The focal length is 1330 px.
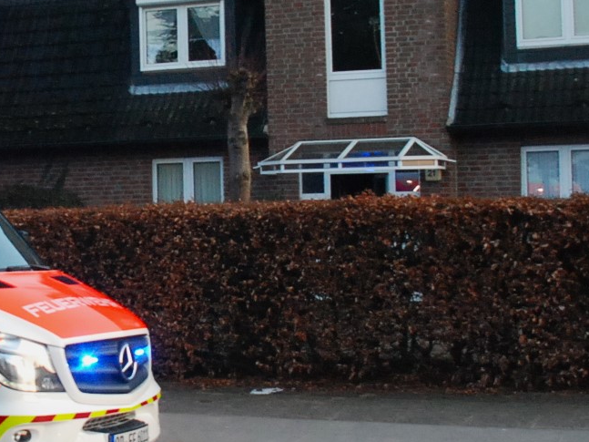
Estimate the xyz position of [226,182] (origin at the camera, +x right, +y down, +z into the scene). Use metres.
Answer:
(-1.18, -0.66, 22.95)

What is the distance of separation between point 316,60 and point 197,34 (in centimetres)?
256

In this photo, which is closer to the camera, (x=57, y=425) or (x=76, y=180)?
(x=57, y=425)

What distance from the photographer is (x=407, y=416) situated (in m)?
11.4

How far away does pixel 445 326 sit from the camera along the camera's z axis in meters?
12.4

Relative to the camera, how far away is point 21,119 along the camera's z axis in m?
24.1

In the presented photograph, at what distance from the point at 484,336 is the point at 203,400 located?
8.48ft

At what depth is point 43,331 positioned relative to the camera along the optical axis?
24.3ft

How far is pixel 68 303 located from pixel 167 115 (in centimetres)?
1538

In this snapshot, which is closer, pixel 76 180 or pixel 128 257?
pixel 128 257

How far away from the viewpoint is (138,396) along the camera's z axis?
809 centimetres

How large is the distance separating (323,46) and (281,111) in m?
1.31

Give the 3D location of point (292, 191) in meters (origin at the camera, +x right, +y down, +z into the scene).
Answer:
(-0.05, -0.49, 22.59)

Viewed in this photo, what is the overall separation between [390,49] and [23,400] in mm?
15866

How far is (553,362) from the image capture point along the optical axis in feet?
39.9

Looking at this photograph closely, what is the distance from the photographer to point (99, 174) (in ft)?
77.9

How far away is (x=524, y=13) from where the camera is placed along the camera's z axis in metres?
22.5

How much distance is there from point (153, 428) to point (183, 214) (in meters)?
5.01

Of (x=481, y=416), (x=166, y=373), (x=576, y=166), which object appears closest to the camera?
(x=481, y=416)

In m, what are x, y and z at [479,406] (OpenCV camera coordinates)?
(1.54, 1.57, 11.74)

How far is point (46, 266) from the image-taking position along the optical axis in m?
8.86

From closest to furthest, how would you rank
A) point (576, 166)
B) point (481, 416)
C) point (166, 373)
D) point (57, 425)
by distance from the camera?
point (57, 425) → point (481, 416) → point (166, 373) → point (576, 166)

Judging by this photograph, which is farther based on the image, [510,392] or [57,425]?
[510,392]
